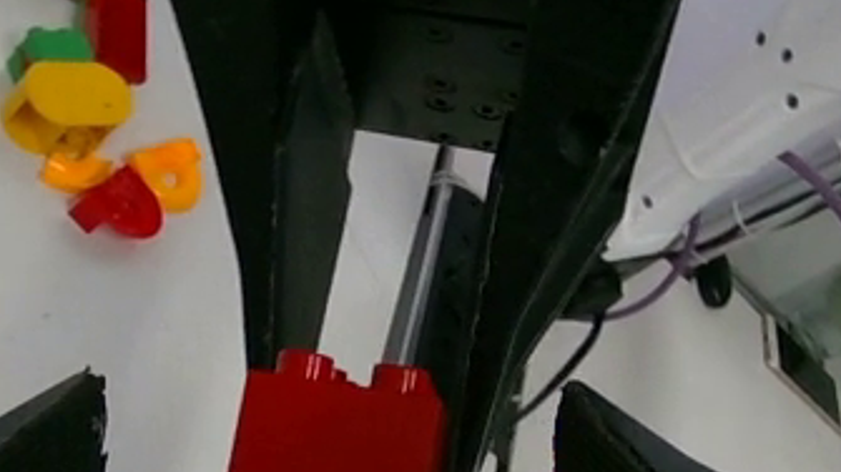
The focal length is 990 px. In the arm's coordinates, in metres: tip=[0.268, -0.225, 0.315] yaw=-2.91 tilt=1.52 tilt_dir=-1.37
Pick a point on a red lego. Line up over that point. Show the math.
Red lego: at (335, 443)
Spot straight below the gripper: (300, 411)
Error right in the image ≈ 0.006 m
Error up in the image ≈ -0.004 m
Image right, in the arm's axes = (cos(yaw), sin(yaw)) = (cos(-2.91), sin(-2.91)) = (-0.973, -0.230)
Image up, in the arm's axes = (-sin(yaw), cos(yaw)) = (0.230, -0.973)
Move = error right × image right + error up × image up = 0.006 × (-0.973, -0.230) + (-0.004) × (0.230, -0.973) = (-0.007, 0.003) m
New position = tip + move = (0.268, -0.225) + (-0.007, 0.003) = (0.261, -0.222) m
Length of the move = √((-0.007)² + 0.003²) = 0.008 m
Lined up to begin with (within 0.02 m)? 0.008 < 0.02, so yes
